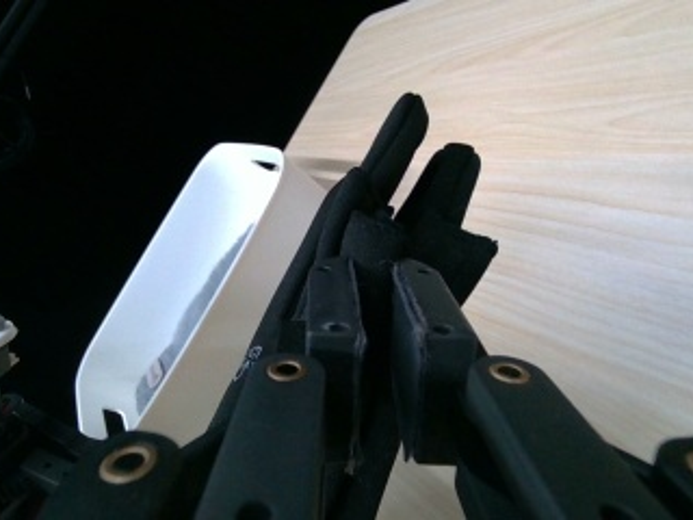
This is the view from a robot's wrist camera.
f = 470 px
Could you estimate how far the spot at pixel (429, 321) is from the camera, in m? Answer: 0.078 m.
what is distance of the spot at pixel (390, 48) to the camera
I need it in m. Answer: 0.519 m.
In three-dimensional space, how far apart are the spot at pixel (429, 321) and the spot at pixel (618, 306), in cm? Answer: 18.7 cm.
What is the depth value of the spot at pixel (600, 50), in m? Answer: 0.306 m.
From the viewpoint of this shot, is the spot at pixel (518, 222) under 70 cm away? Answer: Yes.
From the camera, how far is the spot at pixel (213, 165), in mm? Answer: 477 mm.
